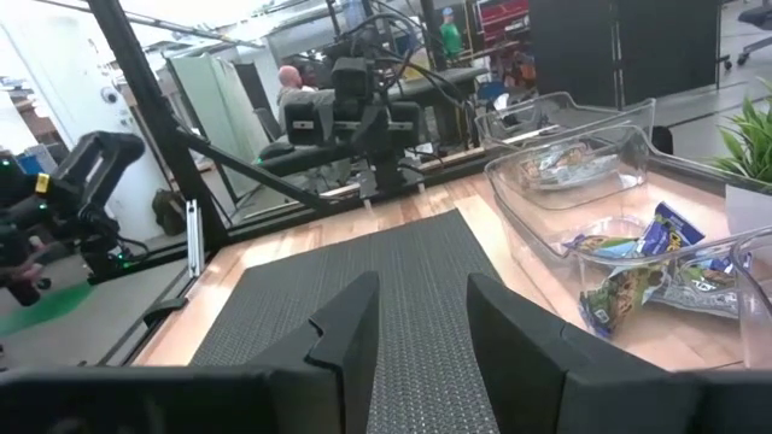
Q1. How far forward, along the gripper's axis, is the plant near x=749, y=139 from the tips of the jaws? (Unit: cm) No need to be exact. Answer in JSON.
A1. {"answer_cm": 21}

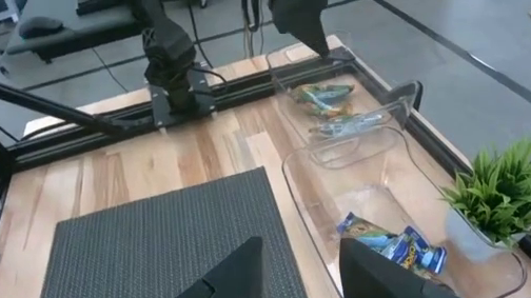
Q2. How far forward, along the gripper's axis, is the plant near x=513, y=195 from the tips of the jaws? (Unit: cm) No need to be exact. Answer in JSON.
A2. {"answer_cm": 22}

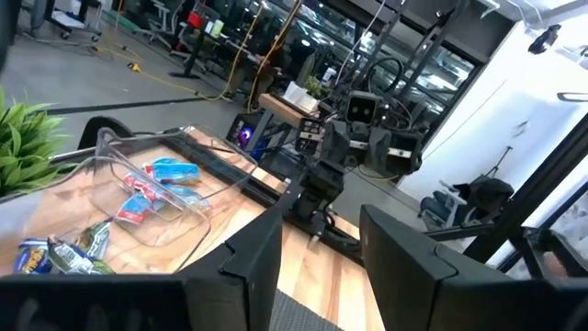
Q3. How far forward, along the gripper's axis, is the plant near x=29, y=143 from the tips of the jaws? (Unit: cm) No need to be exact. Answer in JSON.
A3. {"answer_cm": 19}

